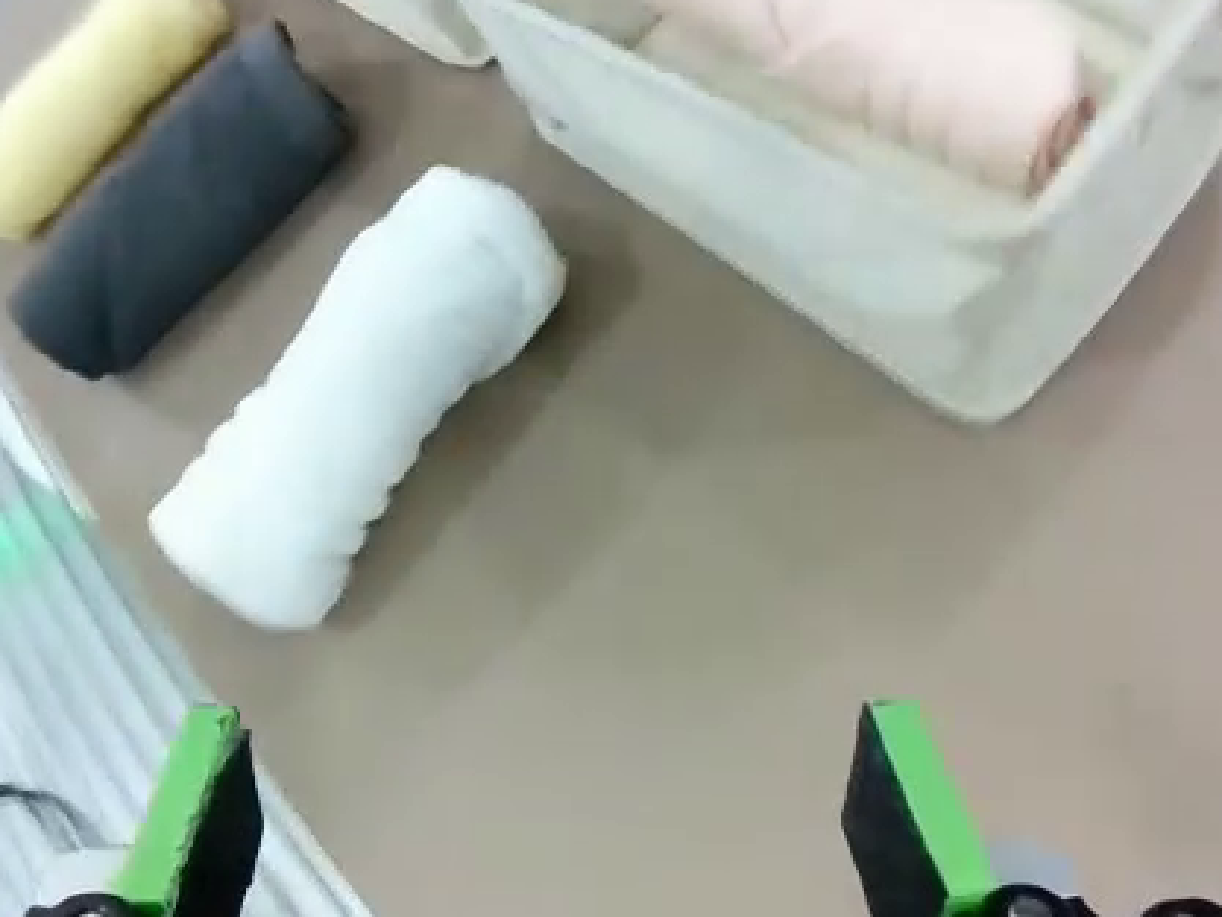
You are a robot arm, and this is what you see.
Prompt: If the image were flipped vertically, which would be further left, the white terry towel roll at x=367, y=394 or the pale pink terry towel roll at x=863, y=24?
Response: the white terry towel roll

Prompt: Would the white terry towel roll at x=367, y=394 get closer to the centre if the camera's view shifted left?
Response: yes

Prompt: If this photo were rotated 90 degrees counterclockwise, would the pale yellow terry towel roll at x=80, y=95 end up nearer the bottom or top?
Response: bottom

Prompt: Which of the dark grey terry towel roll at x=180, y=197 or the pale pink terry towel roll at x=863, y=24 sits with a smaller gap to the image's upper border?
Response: the pale pink terry towel roll

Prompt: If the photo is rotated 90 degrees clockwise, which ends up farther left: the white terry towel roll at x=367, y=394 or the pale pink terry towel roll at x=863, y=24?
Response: the white terry towel roll

